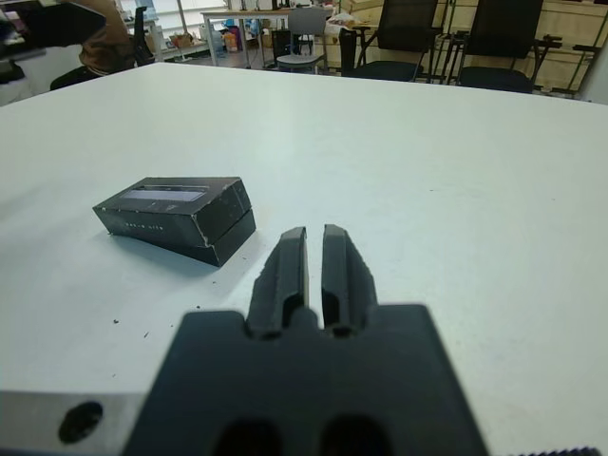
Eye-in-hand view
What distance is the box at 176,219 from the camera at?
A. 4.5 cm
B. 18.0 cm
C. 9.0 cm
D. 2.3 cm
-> B. 18.0 cm
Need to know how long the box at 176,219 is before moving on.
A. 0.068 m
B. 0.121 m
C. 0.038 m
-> B. 0.121 m
